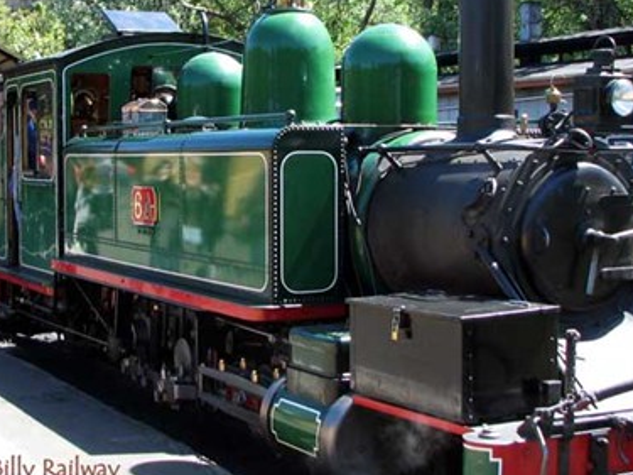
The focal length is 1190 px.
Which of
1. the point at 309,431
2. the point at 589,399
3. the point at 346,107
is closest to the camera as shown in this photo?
the point at 589,399

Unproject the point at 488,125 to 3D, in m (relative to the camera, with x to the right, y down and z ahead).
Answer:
(0.91, -0.59, 6.26)

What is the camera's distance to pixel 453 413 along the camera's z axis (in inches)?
196

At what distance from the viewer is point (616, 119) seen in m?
5.83

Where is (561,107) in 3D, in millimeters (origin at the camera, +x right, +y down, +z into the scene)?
(1242, -660, 5982)

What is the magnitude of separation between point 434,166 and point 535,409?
1.69 m

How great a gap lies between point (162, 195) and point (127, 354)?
1.77 m

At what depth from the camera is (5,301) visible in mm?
11625

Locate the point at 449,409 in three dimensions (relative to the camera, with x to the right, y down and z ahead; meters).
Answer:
(0.56, 0.72, 4.98)

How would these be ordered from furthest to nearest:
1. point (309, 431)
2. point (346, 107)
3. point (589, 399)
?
point (346, 107), point (309, 431), point (589, 399)

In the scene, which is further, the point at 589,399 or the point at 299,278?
the point at 299,278

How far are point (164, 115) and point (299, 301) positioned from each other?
2.72m

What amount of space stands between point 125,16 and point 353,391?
21.6ft

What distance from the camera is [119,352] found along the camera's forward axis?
925cm

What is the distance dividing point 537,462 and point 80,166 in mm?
5545

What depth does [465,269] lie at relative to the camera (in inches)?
229

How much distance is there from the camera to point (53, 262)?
9.86 m

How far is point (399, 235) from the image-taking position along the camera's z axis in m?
6.24

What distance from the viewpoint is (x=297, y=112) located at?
754 centimetres

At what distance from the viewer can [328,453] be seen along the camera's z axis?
582 centimetres

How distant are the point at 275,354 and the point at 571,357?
2245 mm

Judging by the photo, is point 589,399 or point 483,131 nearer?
point 589,399
